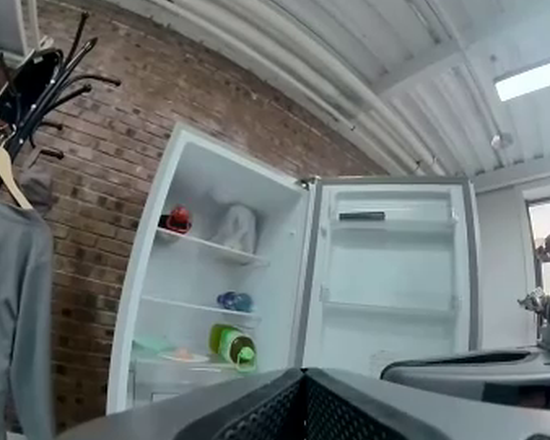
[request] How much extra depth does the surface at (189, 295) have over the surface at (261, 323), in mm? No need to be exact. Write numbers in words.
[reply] One hundred thirty-five millimetres.
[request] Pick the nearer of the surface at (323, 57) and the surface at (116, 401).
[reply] The surface at (116, 401).
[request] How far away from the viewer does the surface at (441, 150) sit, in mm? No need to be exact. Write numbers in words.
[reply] Two thousand three hundred eighty-seven millimetres.
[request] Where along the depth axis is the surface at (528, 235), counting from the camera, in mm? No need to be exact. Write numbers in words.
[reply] One thousand nine hundred seventy-one millimetres.
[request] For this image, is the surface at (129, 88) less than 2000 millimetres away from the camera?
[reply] Yes.
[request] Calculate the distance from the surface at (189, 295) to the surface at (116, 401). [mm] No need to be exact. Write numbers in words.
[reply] Five hundred forty-eight millimetres.
